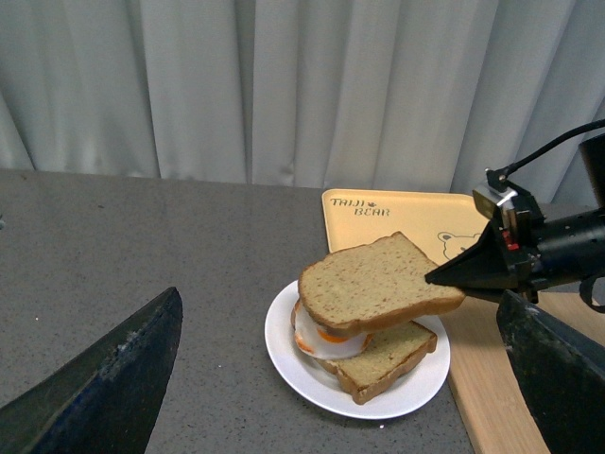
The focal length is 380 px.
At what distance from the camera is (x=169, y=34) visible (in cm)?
60.0

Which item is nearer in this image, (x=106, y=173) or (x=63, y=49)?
(x=63, y=49)

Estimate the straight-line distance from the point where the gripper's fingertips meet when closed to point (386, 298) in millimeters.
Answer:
258

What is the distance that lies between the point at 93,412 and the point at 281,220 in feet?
1.92

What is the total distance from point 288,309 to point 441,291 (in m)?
0.17

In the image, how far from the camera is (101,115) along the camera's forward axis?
0.67 m

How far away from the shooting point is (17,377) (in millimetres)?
370

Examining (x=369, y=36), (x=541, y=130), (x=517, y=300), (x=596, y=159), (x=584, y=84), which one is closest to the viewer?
(x=517, y=300)

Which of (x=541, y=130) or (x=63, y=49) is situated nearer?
(x=63, y=49)

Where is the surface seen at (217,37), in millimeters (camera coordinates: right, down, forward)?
(-135, -313, 602)

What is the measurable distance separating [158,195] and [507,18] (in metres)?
0.67

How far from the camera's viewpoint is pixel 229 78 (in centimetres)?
63.9

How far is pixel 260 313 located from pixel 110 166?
487 millimetres

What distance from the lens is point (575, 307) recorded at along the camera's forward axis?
49.1cm

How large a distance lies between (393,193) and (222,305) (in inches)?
16.44

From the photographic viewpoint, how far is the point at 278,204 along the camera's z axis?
694 millimetres

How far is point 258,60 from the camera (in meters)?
0.61

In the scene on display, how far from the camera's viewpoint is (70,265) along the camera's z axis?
51.8 centimetres

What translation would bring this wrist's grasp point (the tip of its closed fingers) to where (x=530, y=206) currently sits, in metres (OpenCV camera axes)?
(0.174, -0.039, 0.200)

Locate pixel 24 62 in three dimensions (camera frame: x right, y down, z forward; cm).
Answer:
(-47.5, -29.0, 64.0)

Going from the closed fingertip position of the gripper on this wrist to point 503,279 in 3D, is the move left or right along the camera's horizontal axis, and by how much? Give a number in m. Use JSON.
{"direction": "right", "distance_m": 0.158}

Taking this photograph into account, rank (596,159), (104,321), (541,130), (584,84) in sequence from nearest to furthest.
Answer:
(596,159) → (104,321) → (584,84) → (541,130)

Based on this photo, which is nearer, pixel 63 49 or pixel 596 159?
pixel 596 159

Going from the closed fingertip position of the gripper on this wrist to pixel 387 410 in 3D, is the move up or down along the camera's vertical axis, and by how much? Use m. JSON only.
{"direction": "down", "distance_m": 0.140}

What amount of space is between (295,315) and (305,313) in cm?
2.5

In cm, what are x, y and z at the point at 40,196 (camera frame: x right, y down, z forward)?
(-47.0, -6.5, 67.1)

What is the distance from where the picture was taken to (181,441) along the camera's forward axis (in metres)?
0.33
